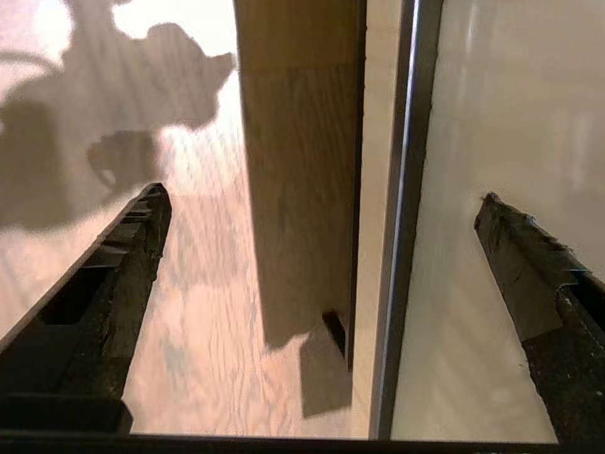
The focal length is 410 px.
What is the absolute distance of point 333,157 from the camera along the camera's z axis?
18.55 inches

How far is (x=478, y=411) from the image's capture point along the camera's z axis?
234 millimetres

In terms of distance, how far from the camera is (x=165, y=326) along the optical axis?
515 millimetres

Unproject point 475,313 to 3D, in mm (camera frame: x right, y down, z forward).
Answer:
(92, 46, 220)

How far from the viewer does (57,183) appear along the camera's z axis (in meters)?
0.40

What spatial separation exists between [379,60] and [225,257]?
29.8 centimetres

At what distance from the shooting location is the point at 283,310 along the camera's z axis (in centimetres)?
55.9

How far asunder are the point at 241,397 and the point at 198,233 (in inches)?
11.51

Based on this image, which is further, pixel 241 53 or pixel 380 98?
pixel 241 53

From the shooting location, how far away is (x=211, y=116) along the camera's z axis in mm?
412

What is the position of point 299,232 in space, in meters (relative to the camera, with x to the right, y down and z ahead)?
(-0.004, 0.007, 0.507)

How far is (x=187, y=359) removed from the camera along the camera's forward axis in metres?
0.55

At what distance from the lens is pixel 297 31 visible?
15.61 inches

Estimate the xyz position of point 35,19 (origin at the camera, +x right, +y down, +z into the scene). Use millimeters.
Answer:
(-226, -175, 334)

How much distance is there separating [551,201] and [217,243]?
0.38 meters

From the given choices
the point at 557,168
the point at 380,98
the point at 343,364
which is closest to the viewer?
the point at 557,168

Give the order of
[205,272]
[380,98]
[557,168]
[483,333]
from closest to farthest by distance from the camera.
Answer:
1. [557,168]
2. [483,333]
3. [380,98]
4. [205,272]

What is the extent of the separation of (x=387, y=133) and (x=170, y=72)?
0.22 meters

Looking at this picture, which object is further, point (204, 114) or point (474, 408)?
point (204, 114)

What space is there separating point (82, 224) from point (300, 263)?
260mm

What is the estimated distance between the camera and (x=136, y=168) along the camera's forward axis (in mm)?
414

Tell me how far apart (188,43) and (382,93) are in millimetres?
199
